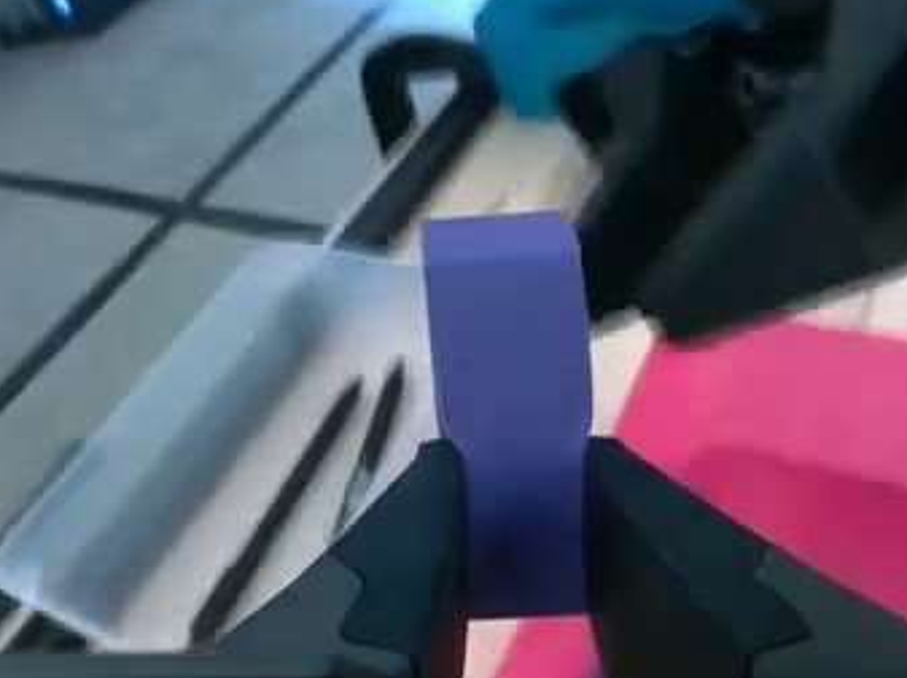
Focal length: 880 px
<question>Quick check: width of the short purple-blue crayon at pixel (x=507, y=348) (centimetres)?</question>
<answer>1.8</answer>
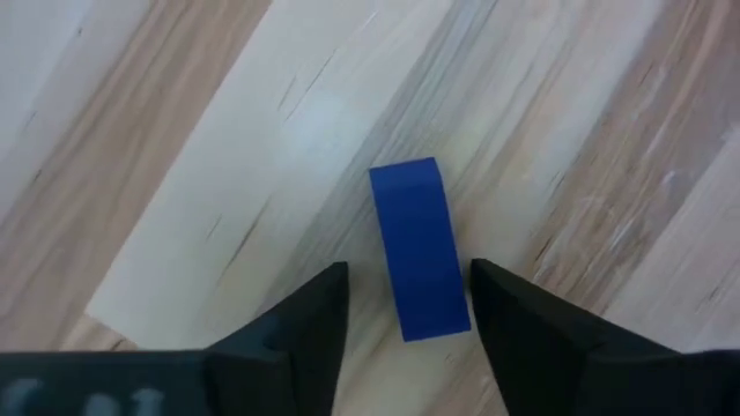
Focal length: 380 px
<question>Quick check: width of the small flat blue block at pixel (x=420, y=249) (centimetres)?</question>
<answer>1.8</answer>
